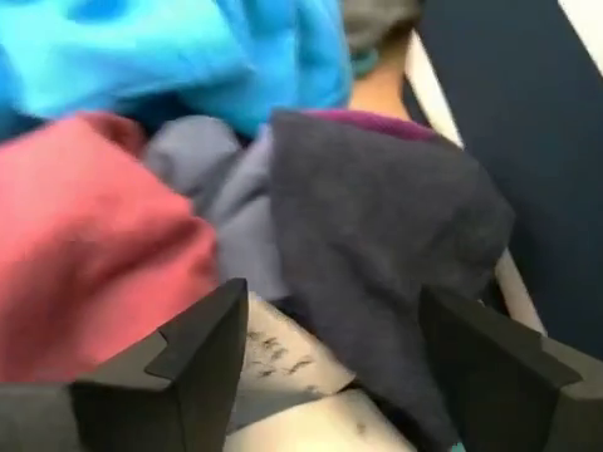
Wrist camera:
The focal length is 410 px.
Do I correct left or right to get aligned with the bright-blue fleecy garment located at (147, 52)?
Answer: left
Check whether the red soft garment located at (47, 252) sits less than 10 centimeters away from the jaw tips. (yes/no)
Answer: yes
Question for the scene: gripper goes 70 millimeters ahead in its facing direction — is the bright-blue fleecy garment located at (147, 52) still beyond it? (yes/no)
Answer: no
